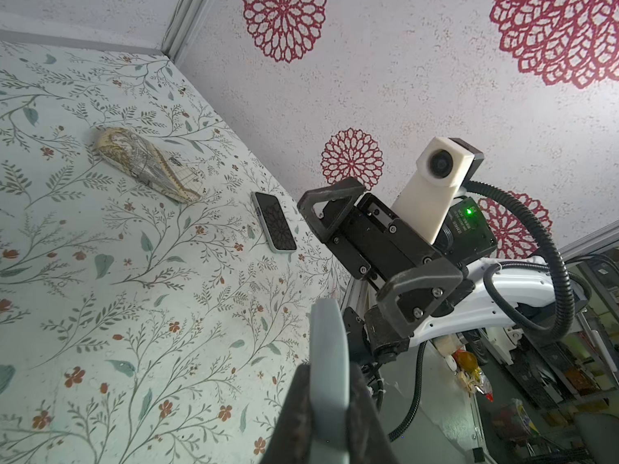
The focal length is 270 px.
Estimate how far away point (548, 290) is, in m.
0.384
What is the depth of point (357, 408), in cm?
7.0
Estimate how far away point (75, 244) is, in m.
0.330
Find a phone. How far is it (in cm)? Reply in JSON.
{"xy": [270, 212], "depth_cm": 60.8}
